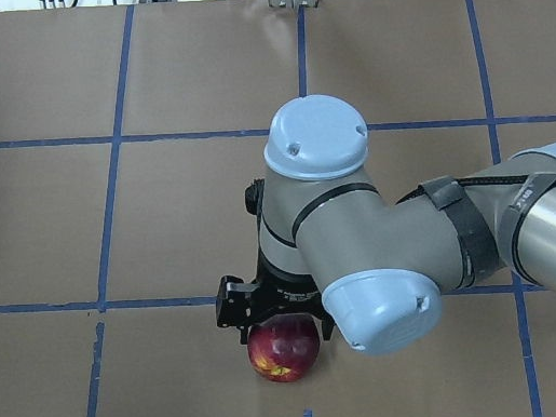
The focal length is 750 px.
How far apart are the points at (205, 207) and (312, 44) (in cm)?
29.0
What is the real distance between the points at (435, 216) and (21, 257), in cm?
58.8
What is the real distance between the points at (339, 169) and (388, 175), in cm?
40.9
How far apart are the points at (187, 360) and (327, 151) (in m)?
0.388
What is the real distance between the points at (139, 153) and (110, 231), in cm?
11.9
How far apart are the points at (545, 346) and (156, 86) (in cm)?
61.1
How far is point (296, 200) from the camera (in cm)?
57.2
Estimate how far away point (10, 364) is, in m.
0.868
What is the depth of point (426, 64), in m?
1.014
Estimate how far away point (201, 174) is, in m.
0.960
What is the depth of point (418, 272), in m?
0.522
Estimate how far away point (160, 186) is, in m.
0.956
